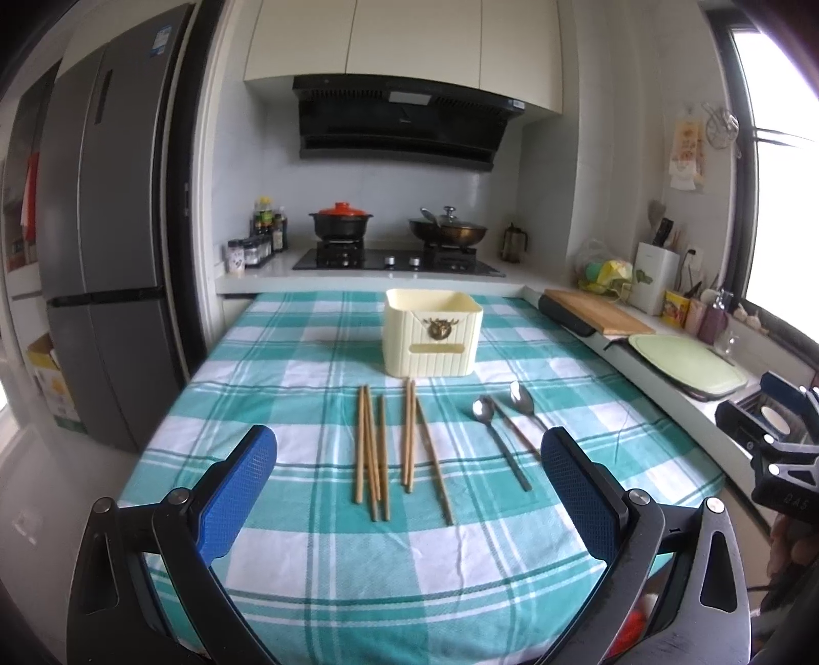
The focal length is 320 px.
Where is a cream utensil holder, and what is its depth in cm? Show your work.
Position in the image: (430, 329)
Endpoints: (383, 332), (478, 336)
Apparent size = sqrt((478 - 383)^2 + (336 - 332)^2) = 95 px
Physical size ≈ 16.4 cm
Distance from the camera = focal length * physical size / apparent size = 320 * 16.4 / 95 = 55.2 cm
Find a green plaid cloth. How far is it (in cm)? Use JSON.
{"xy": [331, 585], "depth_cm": 21.0}
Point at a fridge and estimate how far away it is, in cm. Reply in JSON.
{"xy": [143, 358], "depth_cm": 85.5}
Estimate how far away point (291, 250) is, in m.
1.32
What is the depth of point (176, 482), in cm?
27.6
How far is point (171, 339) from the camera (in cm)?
84.7
